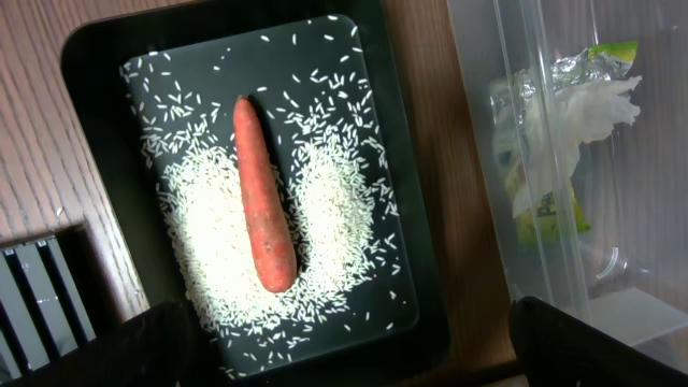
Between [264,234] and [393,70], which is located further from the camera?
[264,234]

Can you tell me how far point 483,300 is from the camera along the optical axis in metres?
0.29

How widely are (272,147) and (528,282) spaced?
22.0 centimetres

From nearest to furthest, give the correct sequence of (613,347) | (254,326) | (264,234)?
1. (613,347)
2. (264,234)
3. (254,326)

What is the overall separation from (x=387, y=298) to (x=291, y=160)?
13.2 cm

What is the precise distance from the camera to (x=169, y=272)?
0.811 feet

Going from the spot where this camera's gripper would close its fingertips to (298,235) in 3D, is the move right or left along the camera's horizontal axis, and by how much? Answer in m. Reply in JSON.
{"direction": "left", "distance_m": 0.035}

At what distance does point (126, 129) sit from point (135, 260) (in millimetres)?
89

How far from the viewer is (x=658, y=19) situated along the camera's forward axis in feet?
0.74

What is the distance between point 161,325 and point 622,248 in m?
0.36

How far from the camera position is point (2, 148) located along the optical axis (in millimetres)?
231

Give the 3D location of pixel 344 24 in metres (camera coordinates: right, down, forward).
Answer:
(-0.001, -0.119, 0.244)

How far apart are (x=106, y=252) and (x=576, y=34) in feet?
1.27

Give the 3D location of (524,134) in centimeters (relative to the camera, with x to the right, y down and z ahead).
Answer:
(12.4, -4.1, 24.2)

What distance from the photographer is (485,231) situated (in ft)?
0.93

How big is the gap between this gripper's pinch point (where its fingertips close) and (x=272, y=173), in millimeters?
167

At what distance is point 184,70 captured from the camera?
235 millimetres

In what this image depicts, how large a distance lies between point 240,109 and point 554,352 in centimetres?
21.9

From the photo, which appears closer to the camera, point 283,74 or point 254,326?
point 283,74

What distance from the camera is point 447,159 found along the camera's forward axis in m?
0.27

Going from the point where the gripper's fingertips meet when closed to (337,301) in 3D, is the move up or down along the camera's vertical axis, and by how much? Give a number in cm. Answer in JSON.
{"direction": "down", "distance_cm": 5.1}

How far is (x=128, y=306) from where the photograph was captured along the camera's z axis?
0.26 m

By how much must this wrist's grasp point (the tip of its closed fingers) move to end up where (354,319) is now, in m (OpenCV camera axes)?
(0.008, 0.067, 0.184)

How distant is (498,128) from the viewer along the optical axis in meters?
0.26

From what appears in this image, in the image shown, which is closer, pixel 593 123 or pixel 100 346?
pixel 100 346

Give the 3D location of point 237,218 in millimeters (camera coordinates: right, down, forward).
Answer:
(-79, 18, 254)

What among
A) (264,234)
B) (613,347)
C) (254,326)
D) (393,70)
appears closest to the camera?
(613,347)
